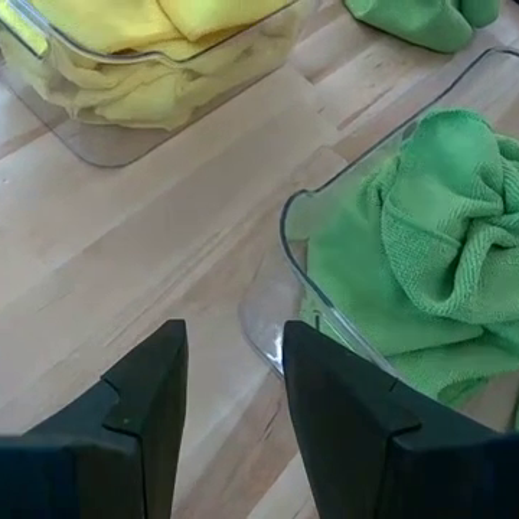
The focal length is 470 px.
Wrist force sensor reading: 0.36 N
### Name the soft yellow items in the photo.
Yellow cloths

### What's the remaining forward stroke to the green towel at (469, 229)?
Around 167 mm

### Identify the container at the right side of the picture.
It is a clear plastic bin.

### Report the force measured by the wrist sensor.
The wrist sensor measured a force of 0.36 N.

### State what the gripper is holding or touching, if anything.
The gripper does not appear to be holding anything.

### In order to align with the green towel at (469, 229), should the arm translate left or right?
Right

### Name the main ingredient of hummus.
Chickpeas

